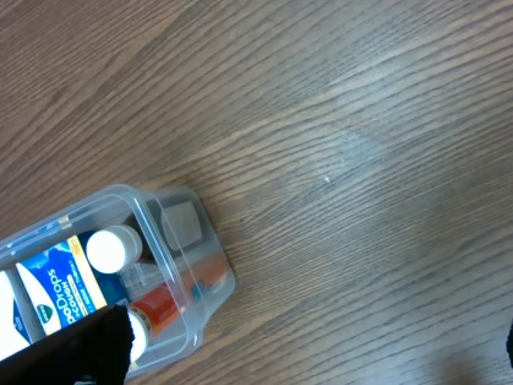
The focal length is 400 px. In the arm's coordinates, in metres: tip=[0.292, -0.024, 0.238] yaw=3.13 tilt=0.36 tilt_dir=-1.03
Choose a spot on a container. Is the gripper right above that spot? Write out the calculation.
Container: at (167, 213)
Going straight down, the gripper lands at: (373, 189)
Offset right in the picture ≈ -0.155 m
Offset up in the picture ≈ -0.016 m
Picture right, in the arm's axes = (cos(yaw), sin(yaw)) = (cos(3.13), sin(3.13)) = (-1.000, 0.012)
Picture up, in the arm's axes = (-sin(yaw), cos(yaw)) = (-0.012, -1.000)
Move = offset right · picture right + offset up · picture up = -0.155 · (-1.000, 0.012) + (-0.016) · (-0.012, -1.000) = (0.155, 0.014) m
Goal = tip + move = (0.292, -0.024) + (0.155, 0.014) = (0.447, -0.010) m
Length of the move = √(0.155² + 0.014²) = 0.156 m
Lined up (within 0.02 m)? 0.156 ≥ 0.02, so no
